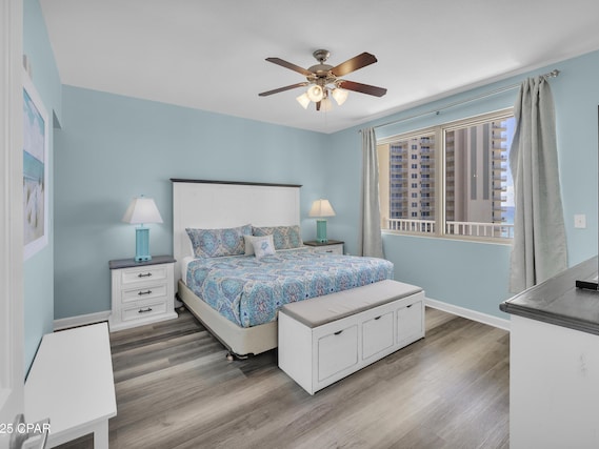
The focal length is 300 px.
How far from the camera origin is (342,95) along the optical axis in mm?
2538

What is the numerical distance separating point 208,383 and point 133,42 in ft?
8.97

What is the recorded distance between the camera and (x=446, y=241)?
142 inches

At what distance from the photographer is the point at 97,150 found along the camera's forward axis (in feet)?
11.6

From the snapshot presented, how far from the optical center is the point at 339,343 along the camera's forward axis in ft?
7.24

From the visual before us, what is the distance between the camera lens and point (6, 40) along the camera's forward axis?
606 millimetres

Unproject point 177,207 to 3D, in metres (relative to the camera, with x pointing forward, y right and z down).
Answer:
(3.94, -1.56, -0.22)

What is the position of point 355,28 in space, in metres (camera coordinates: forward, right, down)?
(2.23, 0.42, -1.46)

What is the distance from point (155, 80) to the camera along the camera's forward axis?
3.21 meters

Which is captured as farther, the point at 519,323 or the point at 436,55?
the point at 436,55

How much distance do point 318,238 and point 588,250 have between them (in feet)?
10.9

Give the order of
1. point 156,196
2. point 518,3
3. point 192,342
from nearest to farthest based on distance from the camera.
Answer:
point 518,3
point 192,342
point 156,196

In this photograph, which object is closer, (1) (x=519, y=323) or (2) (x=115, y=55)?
(1) (x=519, y=323)

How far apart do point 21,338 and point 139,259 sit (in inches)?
122

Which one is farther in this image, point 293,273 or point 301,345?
point 293,273

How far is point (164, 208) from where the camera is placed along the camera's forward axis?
155 inches

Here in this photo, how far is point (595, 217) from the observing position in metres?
2.44

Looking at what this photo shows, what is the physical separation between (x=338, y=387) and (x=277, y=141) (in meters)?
3.70

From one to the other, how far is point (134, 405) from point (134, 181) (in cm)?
259

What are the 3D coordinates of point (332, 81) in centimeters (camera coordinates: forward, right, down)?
(250, 28, -119)

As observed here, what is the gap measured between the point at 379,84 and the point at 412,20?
1109 mm

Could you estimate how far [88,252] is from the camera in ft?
11.5

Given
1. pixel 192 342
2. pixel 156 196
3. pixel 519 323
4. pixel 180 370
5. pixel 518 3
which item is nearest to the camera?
pixel 519 323
